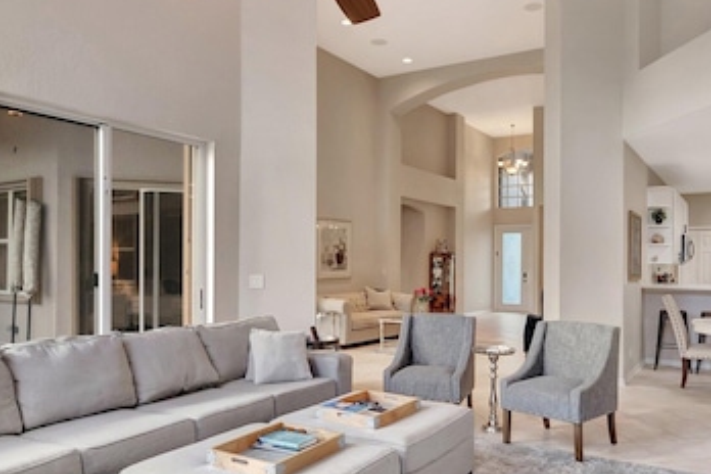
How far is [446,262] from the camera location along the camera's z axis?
12851 mm

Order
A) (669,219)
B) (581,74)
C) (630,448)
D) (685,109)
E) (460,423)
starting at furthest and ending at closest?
(669,219)
(581,74)
(685,109)
(630,448)
(460,423)

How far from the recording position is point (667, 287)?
6785 mm

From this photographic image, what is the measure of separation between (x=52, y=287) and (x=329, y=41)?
591 cm

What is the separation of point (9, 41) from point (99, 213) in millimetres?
1277

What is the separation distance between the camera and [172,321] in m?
5.22

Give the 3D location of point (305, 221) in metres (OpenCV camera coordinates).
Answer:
(-0.46, -0.13, 5.78)

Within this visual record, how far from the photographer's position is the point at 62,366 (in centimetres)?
332

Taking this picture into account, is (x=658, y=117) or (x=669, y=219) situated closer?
(x=658, y=117)

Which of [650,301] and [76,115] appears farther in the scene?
[650,301]

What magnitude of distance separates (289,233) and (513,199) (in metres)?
10.4

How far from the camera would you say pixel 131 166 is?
489 cm

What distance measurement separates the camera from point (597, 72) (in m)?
6.05

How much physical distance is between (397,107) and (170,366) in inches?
298

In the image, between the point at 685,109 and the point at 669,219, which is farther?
the point at 669,219

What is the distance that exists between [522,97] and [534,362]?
8.19 meters

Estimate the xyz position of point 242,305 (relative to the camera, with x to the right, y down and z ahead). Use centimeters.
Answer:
(-100, 62, 546)

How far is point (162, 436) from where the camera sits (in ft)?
10.1

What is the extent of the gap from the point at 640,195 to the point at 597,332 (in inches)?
130

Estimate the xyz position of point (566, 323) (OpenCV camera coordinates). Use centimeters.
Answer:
(158, 65, 435)

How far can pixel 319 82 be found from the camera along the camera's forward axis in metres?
9.28

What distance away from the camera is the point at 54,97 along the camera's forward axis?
166 inches

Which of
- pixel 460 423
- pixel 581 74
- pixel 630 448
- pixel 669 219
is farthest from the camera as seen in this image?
pixel 669 219
